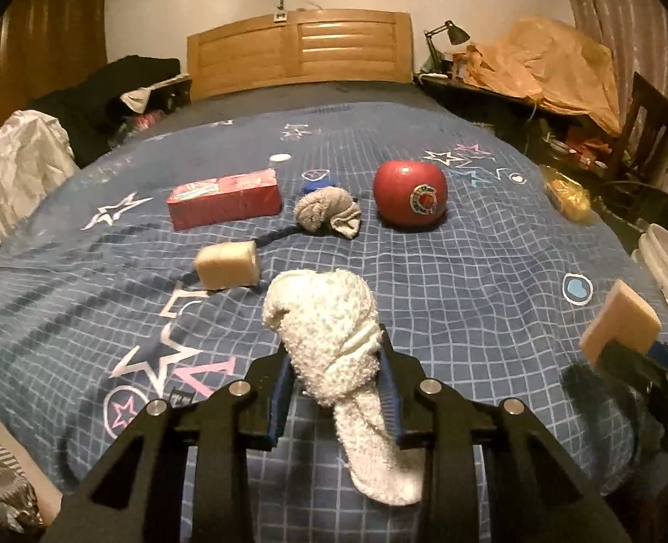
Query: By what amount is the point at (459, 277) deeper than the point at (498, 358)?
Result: 0.066 metres
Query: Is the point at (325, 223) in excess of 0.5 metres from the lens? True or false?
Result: false
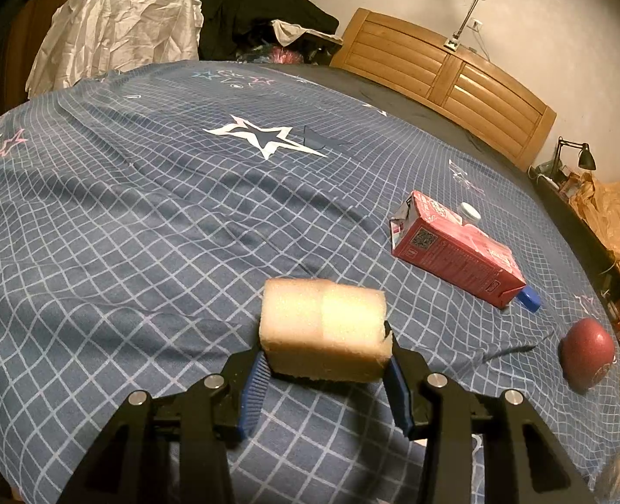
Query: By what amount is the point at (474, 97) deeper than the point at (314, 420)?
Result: 1.129 metres
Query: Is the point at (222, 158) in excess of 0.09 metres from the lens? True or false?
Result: true
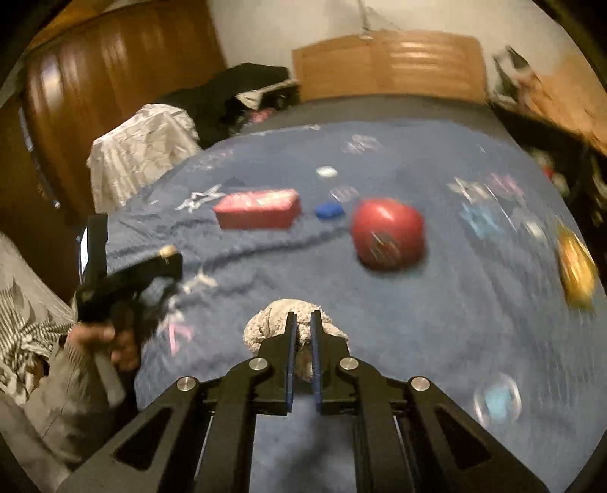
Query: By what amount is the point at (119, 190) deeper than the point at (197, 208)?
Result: 0.599 metres
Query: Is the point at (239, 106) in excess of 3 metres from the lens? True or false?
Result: false
